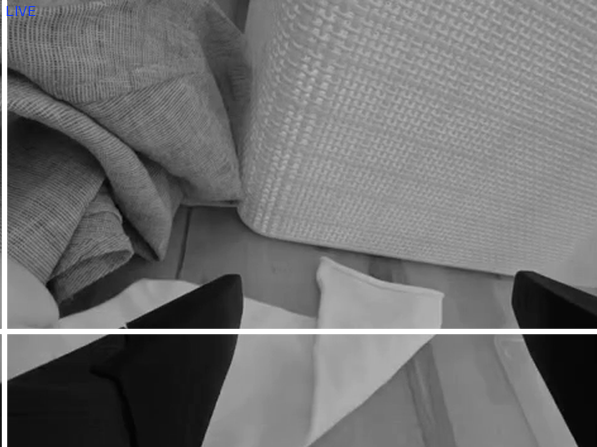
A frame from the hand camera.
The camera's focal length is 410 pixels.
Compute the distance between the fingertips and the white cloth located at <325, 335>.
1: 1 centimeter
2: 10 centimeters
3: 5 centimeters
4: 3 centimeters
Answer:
2
